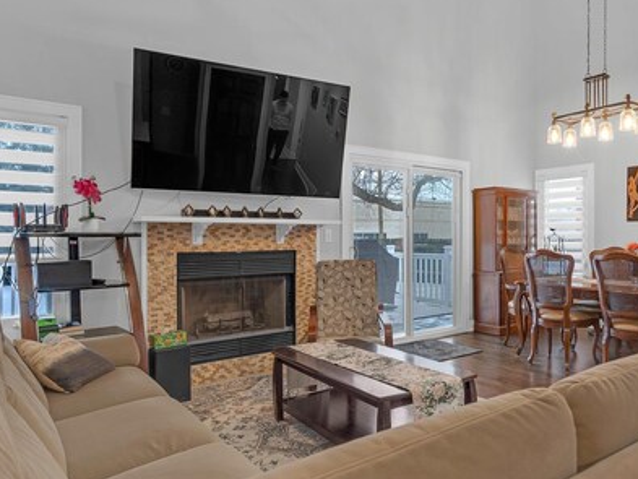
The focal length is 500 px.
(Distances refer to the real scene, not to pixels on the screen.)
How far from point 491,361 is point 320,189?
2.25 metres

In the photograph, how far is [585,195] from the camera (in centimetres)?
585

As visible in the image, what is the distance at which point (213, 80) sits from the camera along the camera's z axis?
385 cm

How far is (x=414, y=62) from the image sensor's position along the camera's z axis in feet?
17.7

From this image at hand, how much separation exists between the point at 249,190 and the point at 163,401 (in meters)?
2.29

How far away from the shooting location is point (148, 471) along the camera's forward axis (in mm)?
1546

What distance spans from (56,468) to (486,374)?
141 inches

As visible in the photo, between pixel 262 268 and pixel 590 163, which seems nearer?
pixel 262 268

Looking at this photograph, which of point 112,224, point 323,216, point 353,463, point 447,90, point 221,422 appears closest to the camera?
point 353,463

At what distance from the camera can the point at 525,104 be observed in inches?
251

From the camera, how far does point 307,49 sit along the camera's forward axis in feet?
15.4

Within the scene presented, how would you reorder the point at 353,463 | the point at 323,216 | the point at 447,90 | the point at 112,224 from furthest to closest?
the point at 447,90
the point at 323,216
the point at 112,224
the point at 353,463

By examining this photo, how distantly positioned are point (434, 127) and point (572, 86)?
206cm

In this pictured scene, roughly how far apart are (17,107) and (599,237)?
19.3 ft

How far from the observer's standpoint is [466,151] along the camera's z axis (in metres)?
5.82

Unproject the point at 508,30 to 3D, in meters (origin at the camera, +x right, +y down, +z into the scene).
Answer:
(2.49, -2.74, 6.22)

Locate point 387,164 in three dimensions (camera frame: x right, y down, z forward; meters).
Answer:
(0.74, -0.80, 5.23)

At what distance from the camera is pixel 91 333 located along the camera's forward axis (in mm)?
3345

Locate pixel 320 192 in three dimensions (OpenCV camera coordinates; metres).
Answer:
(0.03, -0.43, 4.54)

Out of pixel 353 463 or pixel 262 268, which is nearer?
pixel 353 463

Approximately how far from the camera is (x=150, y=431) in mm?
1829

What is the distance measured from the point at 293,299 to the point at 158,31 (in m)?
2.45

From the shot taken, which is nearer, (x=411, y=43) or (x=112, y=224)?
(x=112, y=224)
